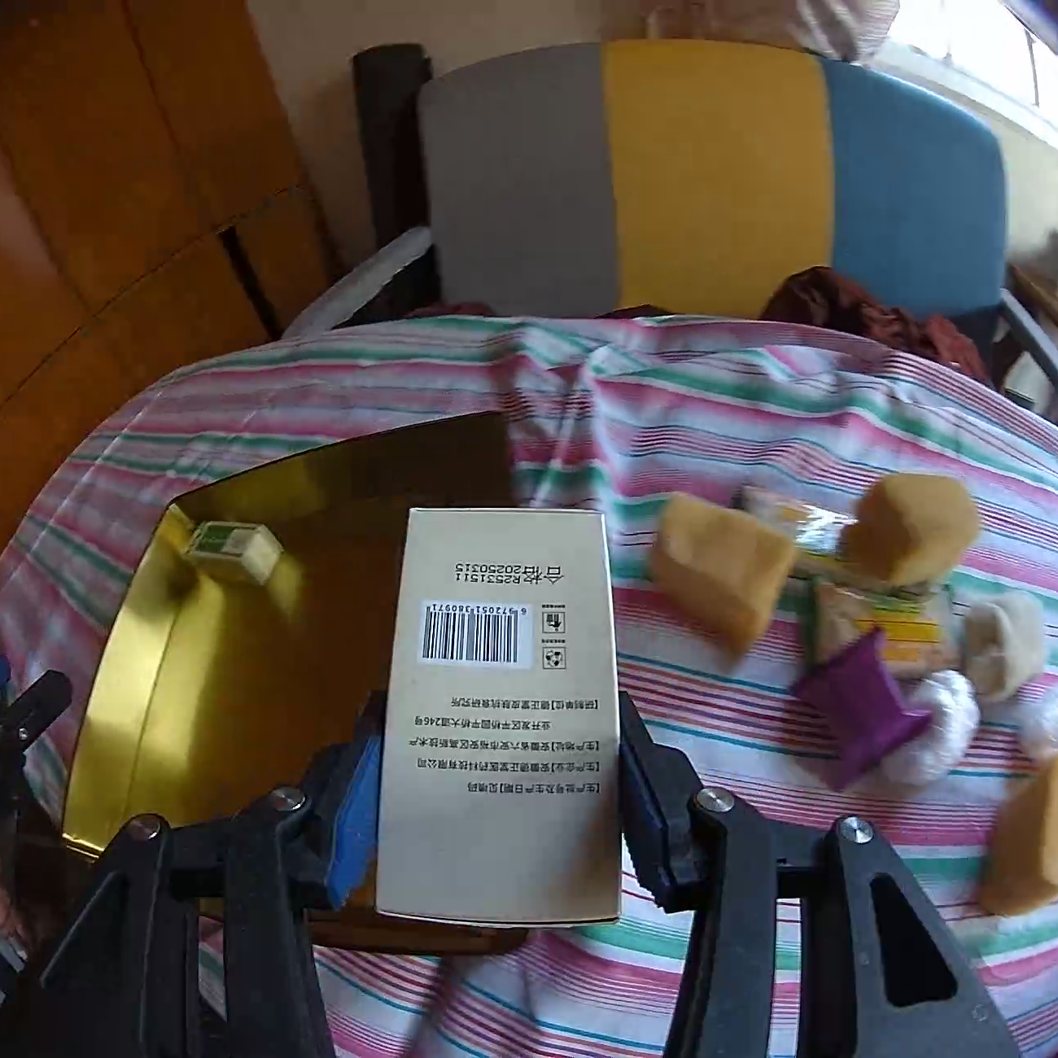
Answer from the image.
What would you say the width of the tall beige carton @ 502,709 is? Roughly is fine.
Around 0.05 m across.
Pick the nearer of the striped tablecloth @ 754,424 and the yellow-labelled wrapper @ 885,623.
Pretty sure it's the yellow-labelled wrapper.
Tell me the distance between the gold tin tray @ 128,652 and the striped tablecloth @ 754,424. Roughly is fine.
Around 0.47 m.
